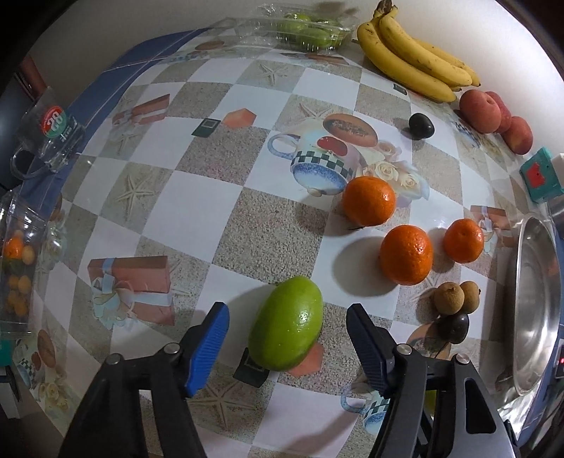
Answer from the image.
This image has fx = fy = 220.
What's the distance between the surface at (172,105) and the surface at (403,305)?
About 11.7 inches, straight-line.

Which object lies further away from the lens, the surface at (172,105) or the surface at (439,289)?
I'd go with the surface at (172,105).

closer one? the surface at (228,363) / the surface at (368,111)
Closer: the surface at (228,363)

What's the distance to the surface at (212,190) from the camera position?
6.1 inches, roughly.

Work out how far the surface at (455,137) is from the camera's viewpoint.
I'd say 7.2 inches.

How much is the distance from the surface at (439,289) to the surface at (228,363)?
~6.3 inches

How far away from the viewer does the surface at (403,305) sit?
It's roughly 5.5 inches from the lens.

